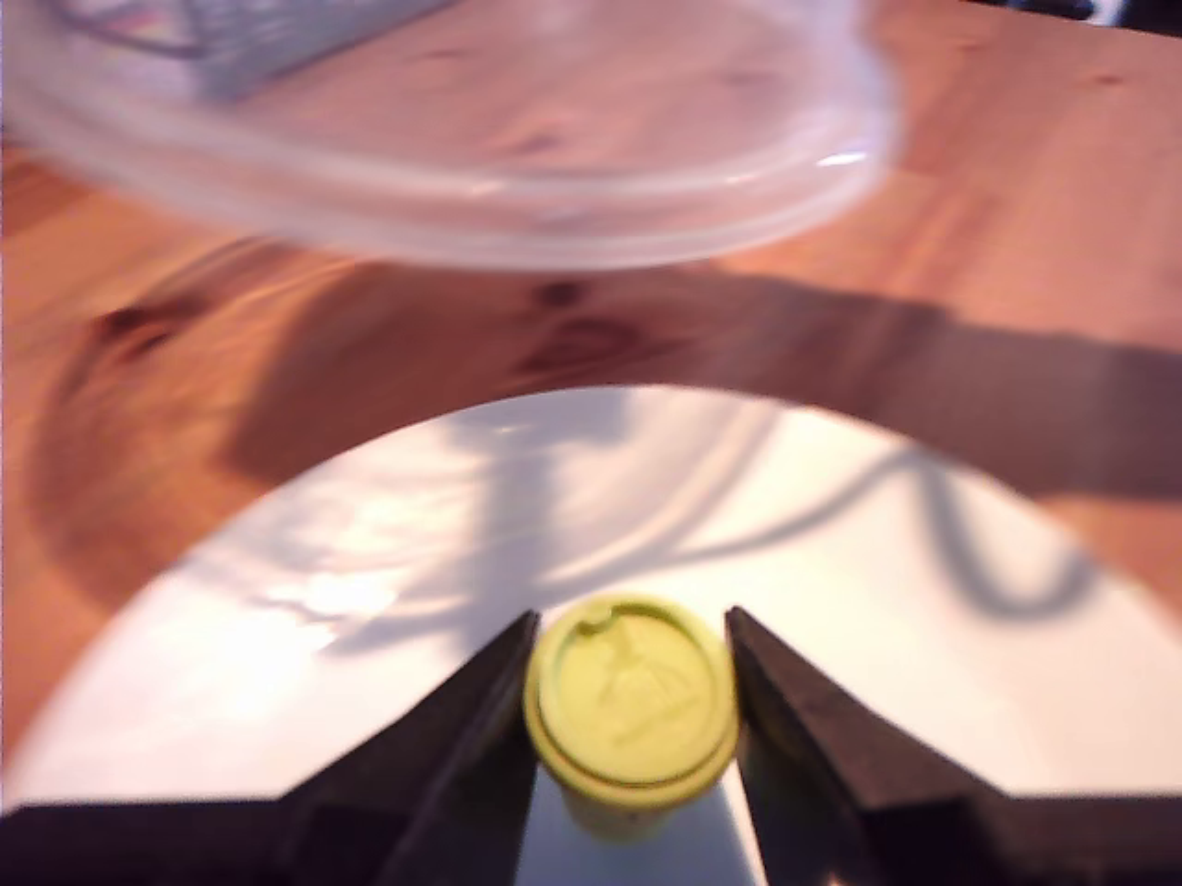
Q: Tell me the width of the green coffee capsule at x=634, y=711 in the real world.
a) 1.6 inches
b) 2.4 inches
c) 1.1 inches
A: c
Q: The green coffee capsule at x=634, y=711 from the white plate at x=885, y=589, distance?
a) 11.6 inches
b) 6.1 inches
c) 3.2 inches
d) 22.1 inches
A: c
